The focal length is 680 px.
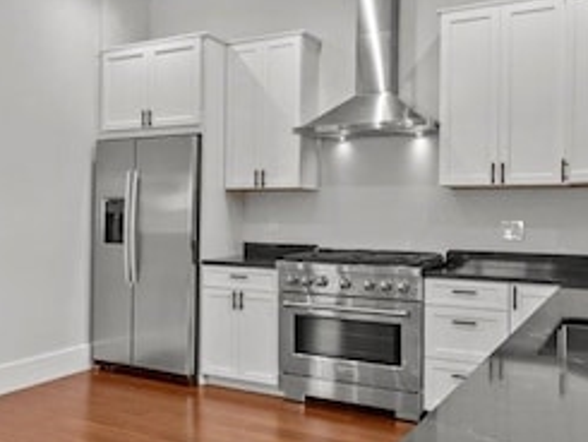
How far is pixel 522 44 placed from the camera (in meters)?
4.05

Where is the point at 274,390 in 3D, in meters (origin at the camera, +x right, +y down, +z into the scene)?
(-0.15, 1.09, 4.43)

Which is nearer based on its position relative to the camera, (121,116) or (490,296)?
(490,296)

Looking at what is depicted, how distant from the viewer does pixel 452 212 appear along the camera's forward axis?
180 inches

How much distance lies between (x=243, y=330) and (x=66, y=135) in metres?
1.84

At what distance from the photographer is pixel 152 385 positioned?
4.53m

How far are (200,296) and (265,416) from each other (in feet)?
3.30

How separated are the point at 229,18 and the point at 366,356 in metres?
2.77

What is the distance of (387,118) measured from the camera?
429 centimetres

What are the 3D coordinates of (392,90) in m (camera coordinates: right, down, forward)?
(0.61, -0.85, 4.59)

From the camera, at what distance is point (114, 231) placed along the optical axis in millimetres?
4716

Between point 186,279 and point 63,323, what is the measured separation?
93 cm

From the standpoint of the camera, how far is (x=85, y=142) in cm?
480

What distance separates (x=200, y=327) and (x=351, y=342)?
1065 millimetres

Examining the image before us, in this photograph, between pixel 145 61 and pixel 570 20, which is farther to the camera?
pixel 145 61

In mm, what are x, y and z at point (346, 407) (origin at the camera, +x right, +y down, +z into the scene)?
(293, 1137, 4269)

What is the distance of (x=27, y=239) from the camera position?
4.29 meters

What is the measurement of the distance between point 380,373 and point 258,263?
3.49ft

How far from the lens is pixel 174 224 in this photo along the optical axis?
4.59 m

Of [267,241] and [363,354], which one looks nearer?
[363,354]

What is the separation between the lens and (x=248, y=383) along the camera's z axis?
4.49m
